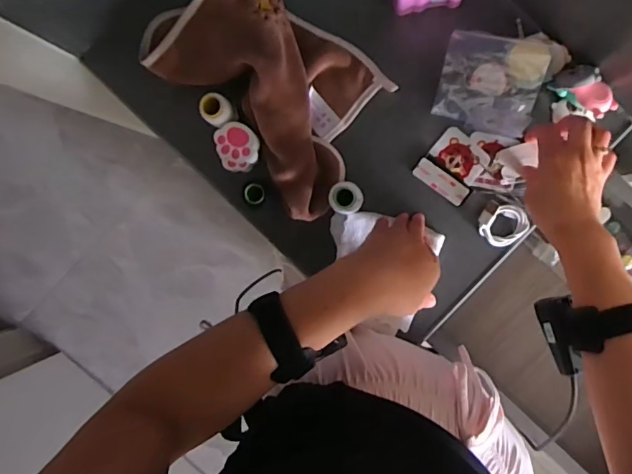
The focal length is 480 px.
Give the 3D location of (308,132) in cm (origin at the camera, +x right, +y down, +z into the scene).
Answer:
(-0.6, -10.6, 48.5)

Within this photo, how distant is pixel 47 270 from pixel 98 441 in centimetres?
105.7

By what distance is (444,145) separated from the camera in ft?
1.58

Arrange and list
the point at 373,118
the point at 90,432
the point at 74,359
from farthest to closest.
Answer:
the point at 74,359 → the point at 373,118 → the point at 90,432

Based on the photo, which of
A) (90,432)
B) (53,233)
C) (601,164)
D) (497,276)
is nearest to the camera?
(90,432)

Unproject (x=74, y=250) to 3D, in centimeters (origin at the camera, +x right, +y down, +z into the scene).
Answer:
(-58.0, 3.3, 123.5)

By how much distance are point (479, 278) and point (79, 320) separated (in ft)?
3.18

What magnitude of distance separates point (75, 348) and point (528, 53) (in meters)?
1.10

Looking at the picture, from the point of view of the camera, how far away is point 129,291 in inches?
47.51

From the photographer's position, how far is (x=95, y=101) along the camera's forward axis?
1.995ft

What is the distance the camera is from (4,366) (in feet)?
3.34

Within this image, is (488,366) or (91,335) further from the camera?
(91,335)

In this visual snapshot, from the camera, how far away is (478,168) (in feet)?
1.57

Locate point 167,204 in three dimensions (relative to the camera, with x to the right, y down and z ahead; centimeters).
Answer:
(-36.5, -8.1, 124.3)

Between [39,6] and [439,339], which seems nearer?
[39,6]

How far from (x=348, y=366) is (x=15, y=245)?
1.12m

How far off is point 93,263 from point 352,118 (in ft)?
2.87

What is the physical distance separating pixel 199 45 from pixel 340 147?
165 millimetres

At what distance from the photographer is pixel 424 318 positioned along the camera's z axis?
1.586 feet

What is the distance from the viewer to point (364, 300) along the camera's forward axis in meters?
0.35

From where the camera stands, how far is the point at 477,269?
48.1 centimetres

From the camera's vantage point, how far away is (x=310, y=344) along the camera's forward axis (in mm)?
343

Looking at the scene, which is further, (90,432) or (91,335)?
(91,335)
